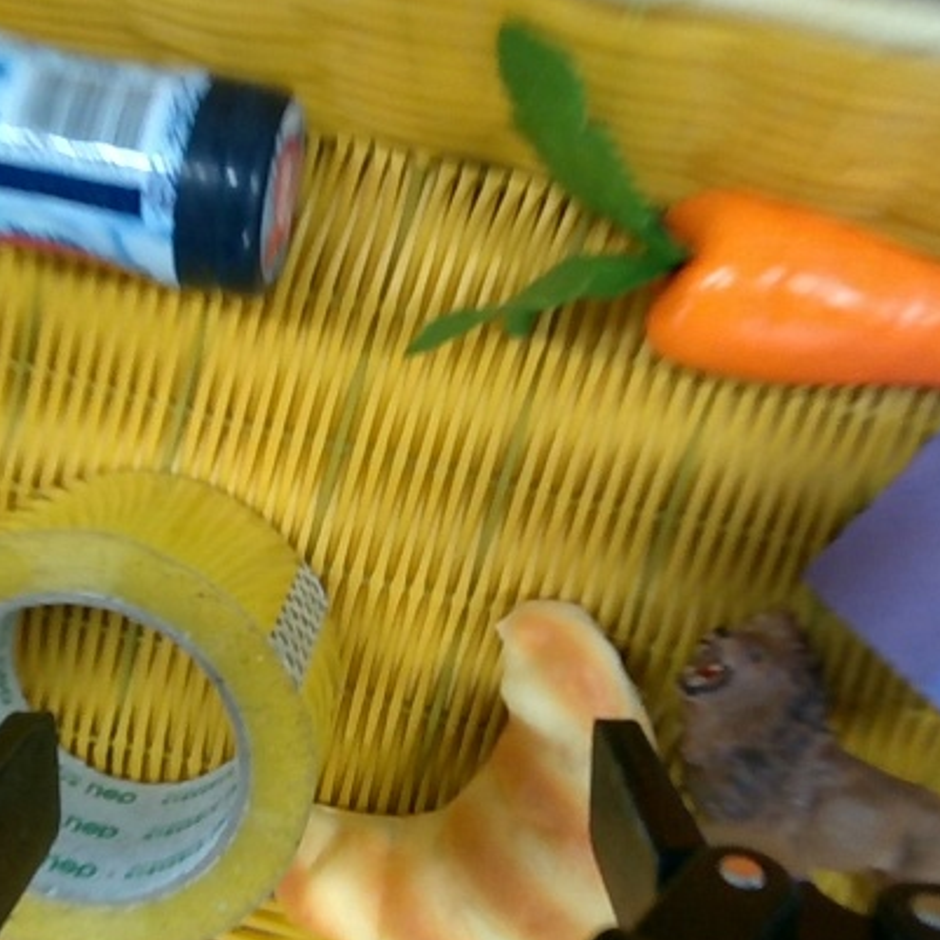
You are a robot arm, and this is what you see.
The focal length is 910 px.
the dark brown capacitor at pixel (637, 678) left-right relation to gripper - No dark brown capacitor in view.
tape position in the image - (85, 713)
